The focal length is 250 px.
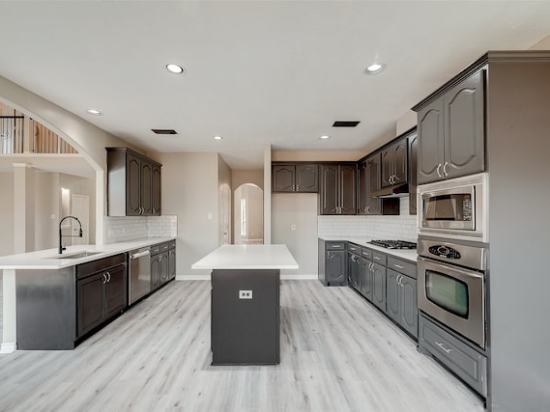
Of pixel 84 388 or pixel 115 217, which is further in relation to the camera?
pixel 115 217

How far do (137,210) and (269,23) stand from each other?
3.69 metres

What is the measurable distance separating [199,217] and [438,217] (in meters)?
4.28

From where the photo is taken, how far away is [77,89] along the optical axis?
100 inches

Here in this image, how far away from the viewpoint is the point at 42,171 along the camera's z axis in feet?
21.9

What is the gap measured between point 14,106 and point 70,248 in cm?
191

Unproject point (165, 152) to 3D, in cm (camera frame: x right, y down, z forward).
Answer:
(-231, -112, 526)

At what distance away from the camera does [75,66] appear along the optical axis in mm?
2149

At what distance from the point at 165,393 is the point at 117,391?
0.38 m

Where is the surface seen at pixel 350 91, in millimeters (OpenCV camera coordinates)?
(796, -1221, 2714)

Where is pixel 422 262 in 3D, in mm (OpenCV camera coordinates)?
(1365, 528, 2390)

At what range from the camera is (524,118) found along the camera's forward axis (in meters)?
1.73

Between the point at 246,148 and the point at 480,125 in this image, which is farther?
the point at 246,148

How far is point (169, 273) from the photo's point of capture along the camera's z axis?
491 cm

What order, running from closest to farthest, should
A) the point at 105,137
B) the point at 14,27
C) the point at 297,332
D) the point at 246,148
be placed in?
the point at 14,27 < the point at 297,332 < the point at 105,137 < the point at 246,148

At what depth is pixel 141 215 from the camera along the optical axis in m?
4.37

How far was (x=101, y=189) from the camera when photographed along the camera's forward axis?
3840 millimetres

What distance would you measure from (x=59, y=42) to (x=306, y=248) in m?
4.77

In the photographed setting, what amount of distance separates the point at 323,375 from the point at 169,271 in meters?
3.71

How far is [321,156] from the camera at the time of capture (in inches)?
215

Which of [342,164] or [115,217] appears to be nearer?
[115,217]

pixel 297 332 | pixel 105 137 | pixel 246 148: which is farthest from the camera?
pixel 246 148

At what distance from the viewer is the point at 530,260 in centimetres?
172
